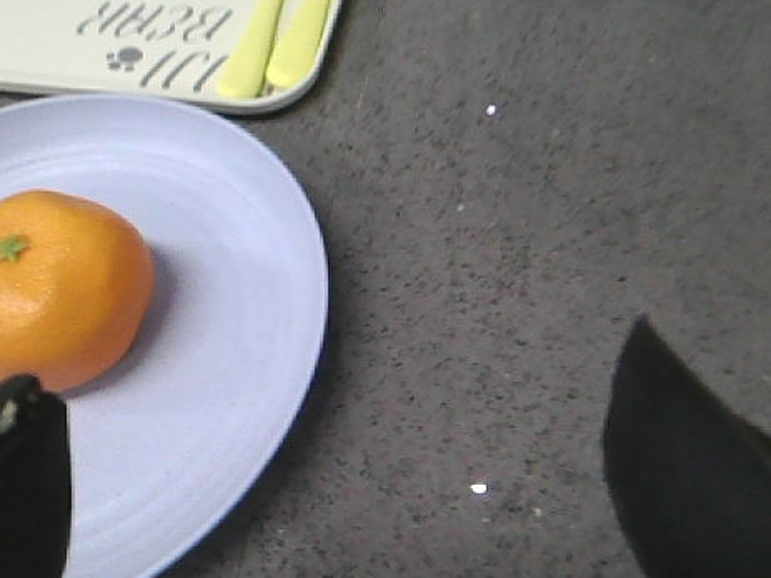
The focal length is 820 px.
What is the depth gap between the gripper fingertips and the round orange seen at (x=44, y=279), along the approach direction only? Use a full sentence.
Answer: Projected onto the approach axis, the distance from the fingertips to the round orange seen at (x=44, y=279) comes to 150 mm.
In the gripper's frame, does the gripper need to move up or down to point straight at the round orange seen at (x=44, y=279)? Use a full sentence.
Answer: For pointing at the round orange seen at (x=44, y=279), the required vertical shift in the gripper's frame is down.
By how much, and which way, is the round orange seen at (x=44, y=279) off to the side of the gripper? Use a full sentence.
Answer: The lateral offset of the round orange seen at (x=44, y=279) from the gripper fingertips is 94 mm left.
